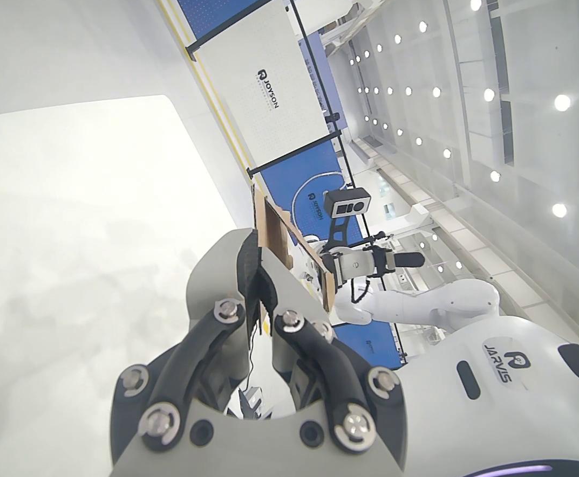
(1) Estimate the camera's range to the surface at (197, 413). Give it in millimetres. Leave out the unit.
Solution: 58
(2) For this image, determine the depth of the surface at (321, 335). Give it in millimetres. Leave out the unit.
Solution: 86
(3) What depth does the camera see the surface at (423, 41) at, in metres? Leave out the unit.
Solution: 5.267
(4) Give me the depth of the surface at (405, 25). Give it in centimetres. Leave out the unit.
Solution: 546.1
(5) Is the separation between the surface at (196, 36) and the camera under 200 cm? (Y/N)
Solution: N
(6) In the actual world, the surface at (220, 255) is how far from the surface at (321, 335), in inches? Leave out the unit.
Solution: 2.0
